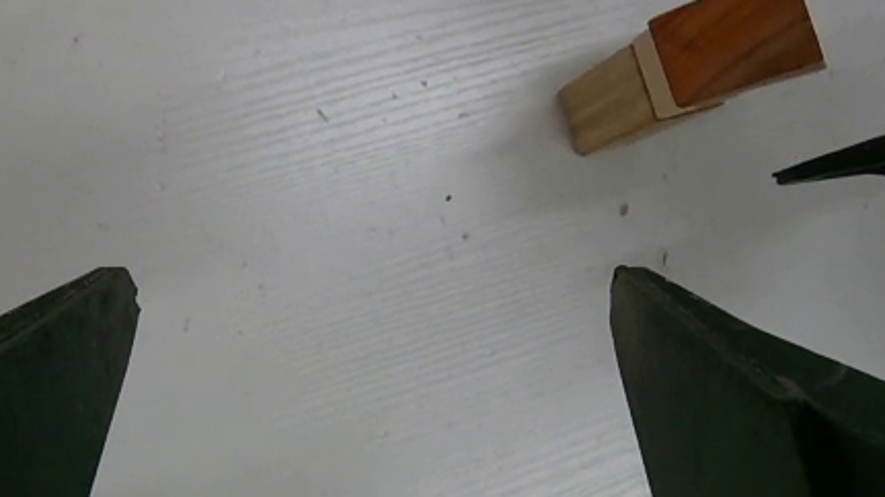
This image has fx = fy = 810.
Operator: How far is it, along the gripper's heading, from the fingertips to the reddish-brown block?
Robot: 10.6 cm
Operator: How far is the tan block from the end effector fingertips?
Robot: 18.1 cm
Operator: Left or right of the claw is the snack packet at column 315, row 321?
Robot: No snack packet visible
